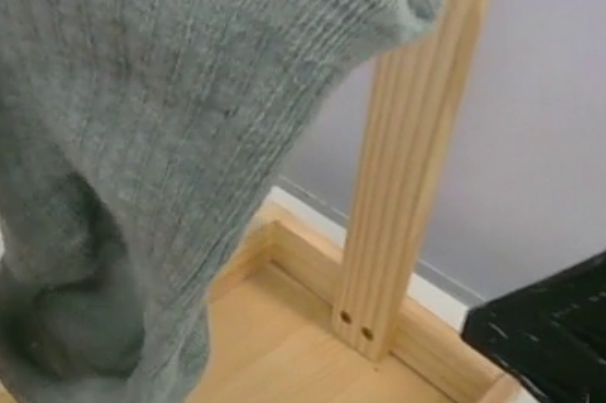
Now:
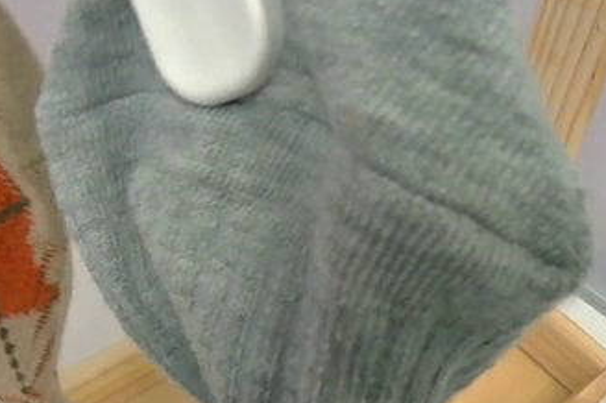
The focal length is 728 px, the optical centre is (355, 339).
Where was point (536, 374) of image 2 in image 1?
[426, 392]
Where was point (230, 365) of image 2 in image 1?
moved
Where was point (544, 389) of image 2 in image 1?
out of view
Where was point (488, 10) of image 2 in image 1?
out of view
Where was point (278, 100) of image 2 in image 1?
out of view
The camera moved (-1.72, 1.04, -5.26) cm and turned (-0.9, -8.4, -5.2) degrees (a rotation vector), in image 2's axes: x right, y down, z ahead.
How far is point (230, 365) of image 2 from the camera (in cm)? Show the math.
In image 1: it moved, so can't triangulate
Depth ≈ 8.9 cm
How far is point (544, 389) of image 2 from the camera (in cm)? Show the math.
In image 1: out of view, so can't triangulate
Depth ≈ 55.7 cm
